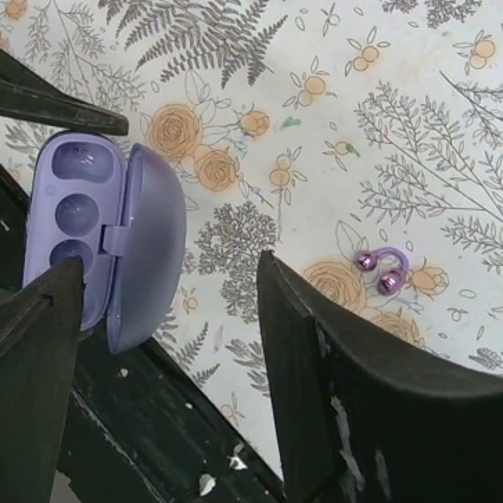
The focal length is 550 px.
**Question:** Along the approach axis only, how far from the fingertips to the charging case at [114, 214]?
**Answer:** About 2.1 cm.

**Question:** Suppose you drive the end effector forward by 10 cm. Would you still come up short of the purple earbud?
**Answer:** No.

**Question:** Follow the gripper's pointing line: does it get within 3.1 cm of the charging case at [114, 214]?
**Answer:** Yes.

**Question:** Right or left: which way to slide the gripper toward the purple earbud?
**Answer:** Right.

